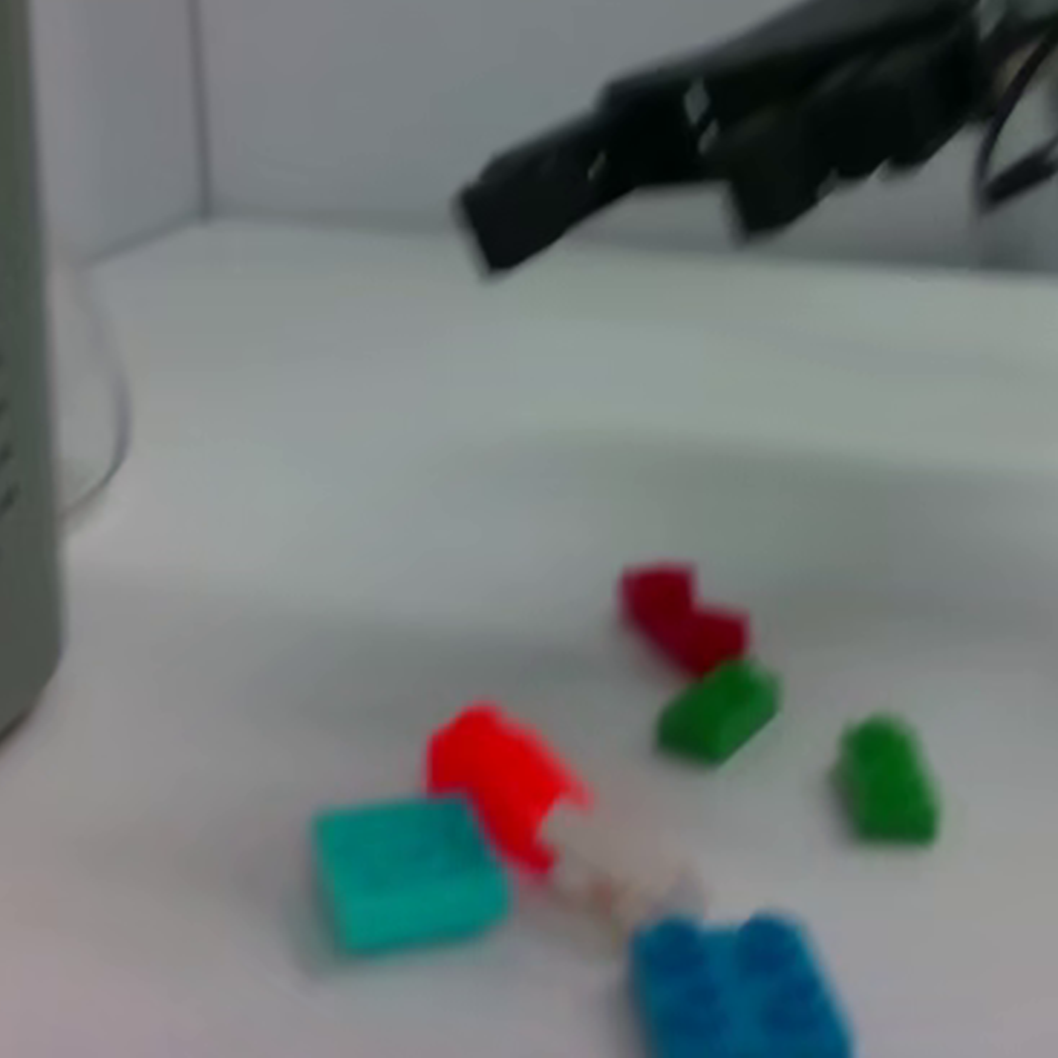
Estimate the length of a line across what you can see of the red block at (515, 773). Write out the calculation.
True size ≈ 2.0 cm
Edge pixels: (481, 815), (542, 742)
Size in the image = √((542 − 481)² + (815 − 742)²) = 95 px
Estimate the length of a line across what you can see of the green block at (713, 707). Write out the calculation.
True size ≈ 1.7 cm
Edge pixels: (692, 683), (746, 743)
Size in the image = √((746 − 692)² + (743 − 683)²) = 81 px
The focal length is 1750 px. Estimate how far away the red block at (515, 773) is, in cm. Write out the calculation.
Distance from the camera = focal length × true size / size in the image = 1750 × 2.0 / 95 = 36.8 cm
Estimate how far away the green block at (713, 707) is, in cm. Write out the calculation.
Distance from the camera = focal length × true size / size in the image = 1750 × 1.7 / 81 = 36.7 cm
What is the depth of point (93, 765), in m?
0.386
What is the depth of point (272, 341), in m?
0.709
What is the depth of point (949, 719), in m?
0.403
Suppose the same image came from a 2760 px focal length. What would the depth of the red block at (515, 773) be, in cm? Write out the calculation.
Distance from the camera = focal length × true size / size in the image = 2760 × 2.0 / 95 = 58.1 cm
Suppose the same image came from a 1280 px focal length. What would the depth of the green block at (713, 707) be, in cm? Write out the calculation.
Distance from the camera = focal length × true size / size in the image = 1280 × 1.7 / 81 = 26.9 cm
